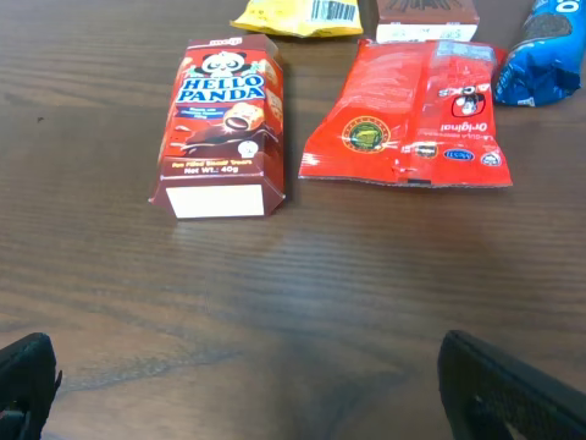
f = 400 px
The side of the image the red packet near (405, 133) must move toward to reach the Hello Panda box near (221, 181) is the left.
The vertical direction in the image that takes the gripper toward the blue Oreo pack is up.
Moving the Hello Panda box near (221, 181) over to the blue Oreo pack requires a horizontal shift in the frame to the right.
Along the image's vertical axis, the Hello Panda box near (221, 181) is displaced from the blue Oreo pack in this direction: down.
